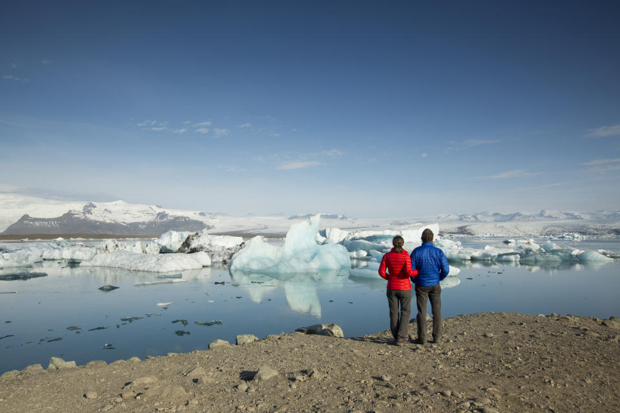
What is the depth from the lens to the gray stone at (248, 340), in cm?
468.9
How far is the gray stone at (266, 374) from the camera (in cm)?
311.5
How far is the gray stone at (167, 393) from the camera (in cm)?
278.3
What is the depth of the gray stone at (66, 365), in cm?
378.9
